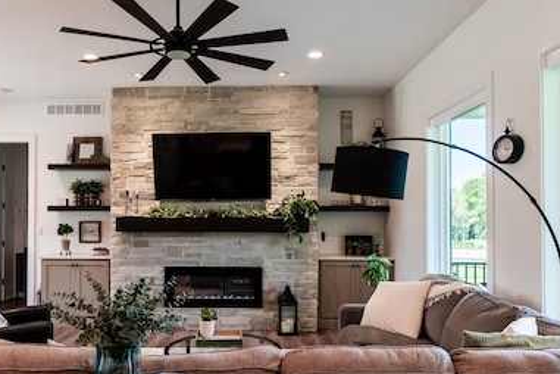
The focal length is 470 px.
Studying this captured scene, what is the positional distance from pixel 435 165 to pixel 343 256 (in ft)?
5.60

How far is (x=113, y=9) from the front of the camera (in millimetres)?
3442

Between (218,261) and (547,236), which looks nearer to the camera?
(547,236)

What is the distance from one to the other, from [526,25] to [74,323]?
10.1 ft

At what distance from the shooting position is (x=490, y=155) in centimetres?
350

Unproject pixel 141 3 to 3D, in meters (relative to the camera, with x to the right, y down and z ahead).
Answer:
(-1.00, -1.31, 3.35)

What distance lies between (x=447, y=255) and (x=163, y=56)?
317 centimetres

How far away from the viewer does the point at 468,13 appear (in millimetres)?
3795

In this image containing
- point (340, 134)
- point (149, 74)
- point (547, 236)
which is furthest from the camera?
point (340, 134)

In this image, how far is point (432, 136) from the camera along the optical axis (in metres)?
4.78

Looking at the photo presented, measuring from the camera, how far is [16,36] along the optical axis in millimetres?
3912

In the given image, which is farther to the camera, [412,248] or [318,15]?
[412,248]

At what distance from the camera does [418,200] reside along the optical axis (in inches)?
200

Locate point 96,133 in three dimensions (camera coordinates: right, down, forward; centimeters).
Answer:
(-244, -71, 606)

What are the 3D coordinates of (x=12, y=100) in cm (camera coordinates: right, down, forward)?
(-355, -114, 600)

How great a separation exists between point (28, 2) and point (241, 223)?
3014 millimetres

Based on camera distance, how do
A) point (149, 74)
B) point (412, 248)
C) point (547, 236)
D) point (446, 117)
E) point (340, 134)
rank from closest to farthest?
point (547, 236)
point (149, 74)
point (446, 117)
point (412, 248)
point (340, 134)

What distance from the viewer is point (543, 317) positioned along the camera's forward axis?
2.61m

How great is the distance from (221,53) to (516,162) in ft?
6.75

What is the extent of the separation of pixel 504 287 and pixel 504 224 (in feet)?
1.42

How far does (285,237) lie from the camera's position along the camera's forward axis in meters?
5.56

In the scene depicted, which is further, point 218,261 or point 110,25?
point 218,261

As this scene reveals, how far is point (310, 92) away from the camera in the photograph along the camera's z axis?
5672mm
